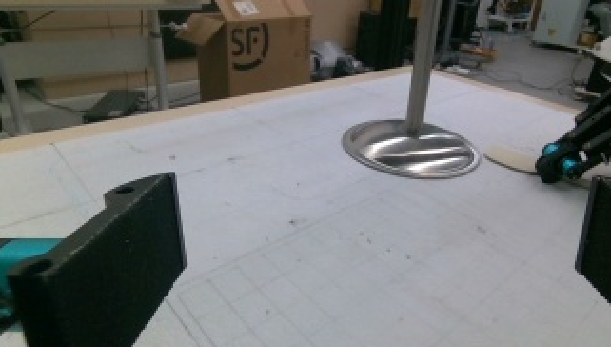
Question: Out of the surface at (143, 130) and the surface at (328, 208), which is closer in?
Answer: the surface at (328, 208)

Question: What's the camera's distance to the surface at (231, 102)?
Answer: 21.6 in

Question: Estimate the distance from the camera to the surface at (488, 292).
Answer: 10.0 in

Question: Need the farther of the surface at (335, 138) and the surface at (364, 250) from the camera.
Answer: the surface at (335, 138)

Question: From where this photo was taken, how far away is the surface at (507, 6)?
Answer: 155.2 in

